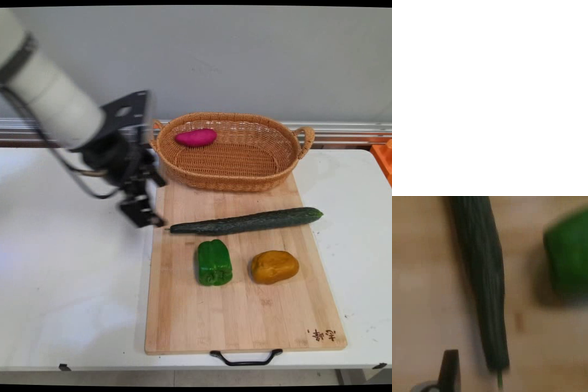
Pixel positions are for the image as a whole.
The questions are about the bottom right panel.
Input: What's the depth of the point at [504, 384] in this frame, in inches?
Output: Around 12.8 inches.
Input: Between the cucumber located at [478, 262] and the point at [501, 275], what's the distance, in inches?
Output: Around 0.9 inches.
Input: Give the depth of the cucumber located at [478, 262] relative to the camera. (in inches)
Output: Around 12.6 inches.
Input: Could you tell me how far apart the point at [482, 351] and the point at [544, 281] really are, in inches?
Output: Around 3.3 inches.
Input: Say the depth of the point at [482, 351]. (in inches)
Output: Around 13.1 inches.
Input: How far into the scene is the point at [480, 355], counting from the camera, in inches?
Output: Around 13.0 inches.
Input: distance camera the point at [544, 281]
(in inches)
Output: Around 13.4 inches.
